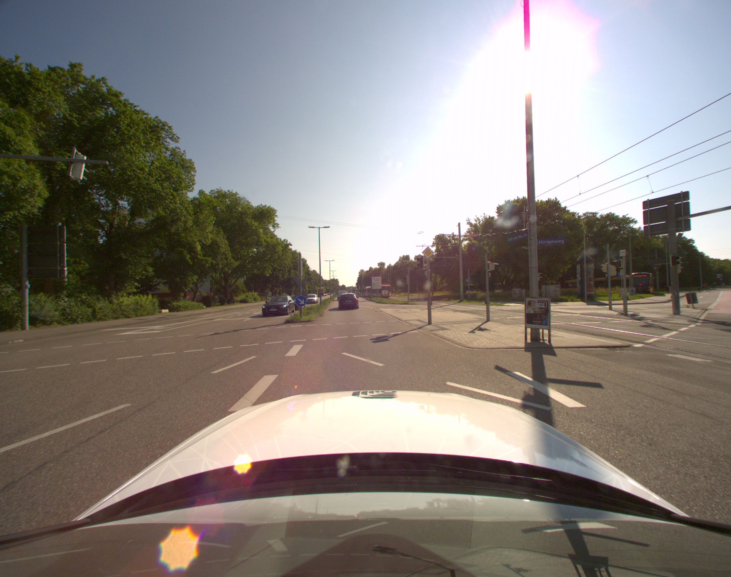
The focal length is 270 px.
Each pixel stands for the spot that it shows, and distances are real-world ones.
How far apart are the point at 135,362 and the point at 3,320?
1480 cm

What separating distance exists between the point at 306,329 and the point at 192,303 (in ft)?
90.9

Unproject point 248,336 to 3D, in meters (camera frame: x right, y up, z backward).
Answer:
(-4.31, -1.73, -9.64)

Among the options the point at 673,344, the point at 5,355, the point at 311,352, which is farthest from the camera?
the point at 5,355

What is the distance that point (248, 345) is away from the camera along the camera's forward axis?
791cm

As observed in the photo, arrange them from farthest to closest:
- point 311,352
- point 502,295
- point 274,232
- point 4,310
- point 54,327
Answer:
point 274,232 → point 502,295 → point 54,327 → point 4,310 → point 311,352

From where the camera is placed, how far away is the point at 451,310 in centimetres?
2194

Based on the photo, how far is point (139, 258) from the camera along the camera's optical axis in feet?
72.6

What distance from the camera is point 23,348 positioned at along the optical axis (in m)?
9.53

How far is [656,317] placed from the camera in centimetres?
1371

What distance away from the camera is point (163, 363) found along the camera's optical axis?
6.12 m

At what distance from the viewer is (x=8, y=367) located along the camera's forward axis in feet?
21.2

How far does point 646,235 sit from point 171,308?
3972 cm

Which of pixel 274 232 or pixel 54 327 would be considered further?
pixel 274 232

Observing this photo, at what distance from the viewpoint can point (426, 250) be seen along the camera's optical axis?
41.2ft

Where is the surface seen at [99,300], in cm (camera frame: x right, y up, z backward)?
(-1945, -95, -1966)

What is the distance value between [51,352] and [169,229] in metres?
19.4

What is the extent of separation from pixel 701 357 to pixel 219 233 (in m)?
40.8

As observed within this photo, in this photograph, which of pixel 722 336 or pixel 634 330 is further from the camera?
pixel 634 330

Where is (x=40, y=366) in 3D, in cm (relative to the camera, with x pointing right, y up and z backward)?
(-779, -186, -645)

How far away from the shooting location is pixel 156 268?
28906mm

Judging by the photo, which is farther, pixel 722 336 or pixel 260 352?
pixel 722 336

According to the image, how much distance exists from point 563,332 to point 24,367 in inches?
604
